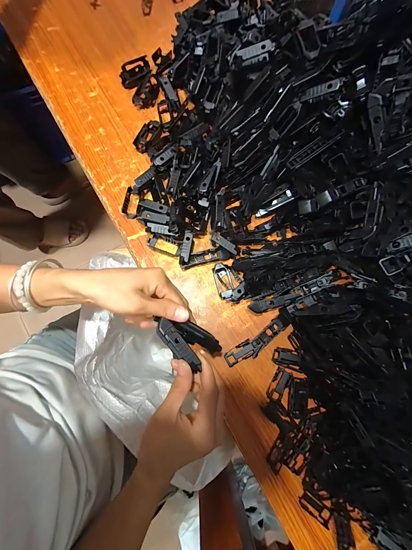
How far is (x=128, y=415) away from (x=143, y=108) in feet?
1.513

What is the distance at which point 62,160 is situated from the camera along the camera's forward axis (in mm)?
974

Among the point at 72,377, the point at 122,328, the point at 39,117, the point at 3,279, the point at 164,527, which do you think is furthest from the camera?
the point at 39,117

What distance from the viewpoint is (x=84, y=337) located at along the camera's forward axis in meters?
0.344

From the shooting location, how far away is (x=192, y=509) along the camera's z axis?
2.467 ft

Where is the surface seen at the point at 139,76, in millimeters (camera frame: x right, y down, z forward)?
(-109, -328, 408)

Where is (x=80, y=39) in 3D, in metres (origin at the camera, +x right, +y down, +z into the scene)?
(-0.218, -0.410, 0.430)

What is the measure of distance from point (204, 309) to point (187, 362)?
0.099 metres

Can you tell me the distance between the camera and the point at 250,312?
0.337 meters

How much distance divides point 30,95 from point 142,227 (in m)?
0.769

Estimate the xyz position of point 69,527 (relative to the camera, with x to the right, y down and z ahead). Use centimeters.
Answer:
(-13.7, 25.1, 24.6)

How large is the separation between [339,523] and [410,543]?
2.62 inches

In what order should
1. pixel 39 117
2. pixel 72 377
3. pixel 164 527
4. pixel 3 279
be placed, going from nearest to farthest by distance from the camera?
pixel 3 279
pixel 72 377
pixel 164 527
pixel 39 117

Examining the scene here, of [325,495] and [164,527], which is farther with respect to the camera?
[164,527]

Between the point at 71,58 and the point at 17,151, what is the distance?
527 millimetres

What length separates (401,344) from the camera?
27.1 centimetres

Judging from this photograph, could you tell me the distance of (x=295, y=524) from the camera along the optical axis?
0.915 ft

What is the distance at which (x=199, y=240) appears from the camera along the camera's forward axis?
0.359 meters

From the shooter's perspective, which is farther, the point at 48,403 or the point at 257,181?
the point at 257,181

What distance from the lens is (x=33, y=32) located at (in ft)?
1.406

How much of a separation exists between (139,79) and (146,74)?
0.015m

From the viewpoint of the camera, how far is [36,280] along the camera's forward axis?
266 millimetres
